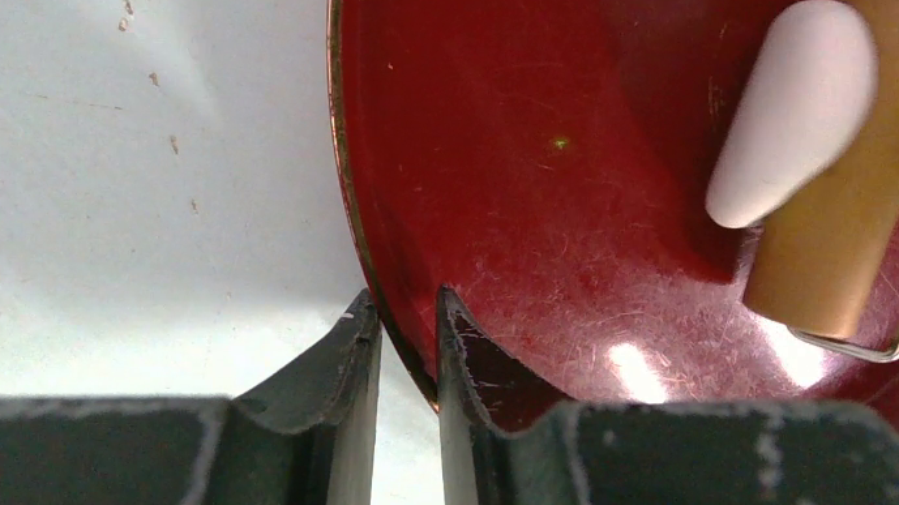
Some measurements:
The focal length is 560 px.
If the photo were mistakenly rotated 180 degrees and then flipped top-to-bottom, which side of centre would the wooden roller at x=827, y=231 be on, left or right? left
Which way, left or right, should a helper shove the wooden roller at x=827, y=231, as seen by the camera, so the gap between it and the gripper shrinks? left
